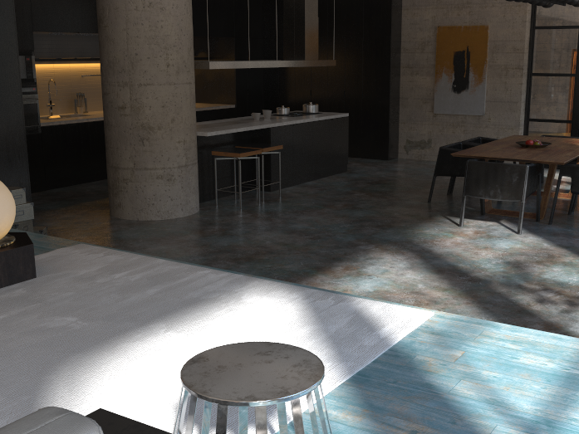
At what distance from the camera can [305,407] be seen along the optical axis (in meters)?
3.06

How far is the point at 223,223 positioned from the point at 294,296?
13.4 feet

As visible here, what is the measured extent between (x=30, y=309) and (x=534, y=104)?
33.0ft

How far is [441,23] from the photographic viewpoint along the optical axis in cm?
1266

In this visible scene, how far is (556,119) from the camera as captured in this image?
12.1 metres

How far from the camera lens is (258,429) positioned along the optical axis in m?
2.11

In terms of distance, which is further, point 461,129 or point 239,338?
point 461,129

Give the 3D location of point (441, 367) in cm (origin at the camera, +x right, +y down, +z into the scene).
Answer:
(72, 71, 344)

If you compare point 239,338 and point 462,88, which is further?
point 462,88

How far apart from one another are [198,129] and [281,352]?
7.29m

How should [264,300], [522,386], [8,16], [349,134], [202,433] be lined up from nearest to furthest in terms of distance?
[202,433] < [522,386] < [264,300] < [8,16] < [349,134]

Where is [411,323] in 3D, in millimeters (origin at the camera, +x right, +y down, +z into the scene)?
(667, 581, 3993)

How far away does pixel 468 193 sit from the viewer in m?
8.11

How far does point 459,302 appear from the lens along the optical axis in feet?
18.7

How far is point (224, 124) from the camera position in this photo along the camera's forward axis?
33.2 feet

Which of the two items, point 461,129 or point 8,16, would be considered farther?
point 461,129

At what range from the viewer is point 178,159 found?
339 inches

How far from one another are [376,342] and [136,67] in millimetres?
5492

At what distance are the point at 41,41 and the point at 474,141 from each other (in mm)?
6661

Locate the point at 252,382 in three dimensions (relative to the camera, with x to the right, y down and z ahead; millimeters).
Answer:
(-109, 499, 2212)

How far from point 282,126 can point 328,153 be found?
136 cm

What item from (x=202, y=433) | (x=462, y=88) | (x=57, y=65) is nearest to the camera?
(x=202, y=433)

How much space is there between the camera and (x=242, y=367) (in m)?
2.32
